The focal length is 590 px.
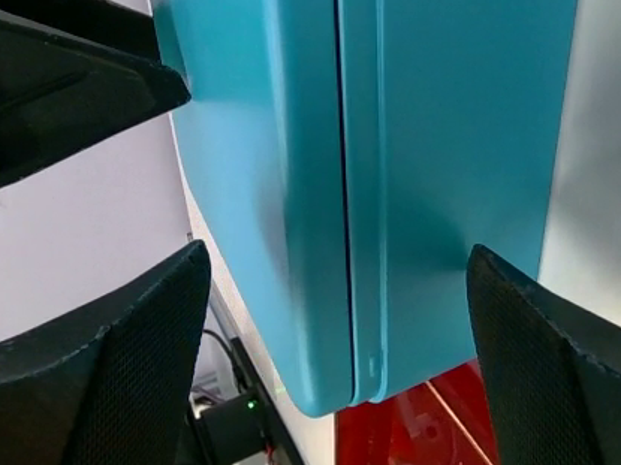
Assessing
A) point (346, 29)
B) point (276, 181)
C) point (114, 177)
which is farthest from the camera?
point (114, 177)

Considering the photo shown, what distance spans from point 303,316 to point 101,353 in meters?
0.06

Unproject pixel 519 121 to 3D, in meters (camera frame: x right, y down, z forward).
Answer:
(0.049, -0.026, 0.131)

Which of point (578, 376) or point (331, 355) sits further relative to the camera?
point (331, 355)

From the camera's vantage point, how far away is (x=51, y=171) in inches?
28.92

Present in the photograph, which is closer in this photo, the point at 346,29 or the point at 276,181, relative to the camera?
the point at 346,29

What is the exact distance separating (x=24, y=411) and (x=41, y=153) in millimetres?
170

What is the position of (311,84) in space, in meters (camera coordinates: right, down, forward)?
(0.000, -0.029, 0.112)

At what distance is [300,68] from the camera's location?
0.360 ft

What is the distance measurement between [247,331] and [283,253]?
1.670ft

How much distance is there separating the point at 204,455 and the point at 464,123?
0.55m

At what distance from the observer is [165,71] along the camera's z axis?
8.28 inches

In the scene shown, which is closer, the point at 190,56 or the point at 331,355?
the point at 331,355

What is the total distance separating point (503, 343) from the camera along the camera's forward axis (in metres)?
0.11

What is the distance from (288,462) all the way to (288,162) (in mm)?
519

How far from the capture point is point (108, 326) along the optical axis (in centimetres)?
9.3

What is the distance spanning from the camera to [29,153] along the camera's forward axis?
0.704 feet

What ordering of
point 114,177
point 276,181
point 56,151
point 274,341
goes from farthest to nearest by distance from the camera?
point 114,177 > point 56,151 > point 274,341 > point 276,181

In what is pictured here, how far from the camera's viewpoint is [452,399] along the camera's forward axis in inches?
9.20

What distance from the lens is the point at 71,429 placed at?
7.7cm

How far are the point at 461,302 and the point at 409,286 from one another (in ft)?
0.06

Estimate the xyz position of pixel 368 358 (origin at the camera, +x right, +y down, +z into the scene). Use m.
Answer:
(0.015, 0.032, 0.153)

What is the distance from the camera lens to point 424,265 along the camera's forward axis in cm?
14.2
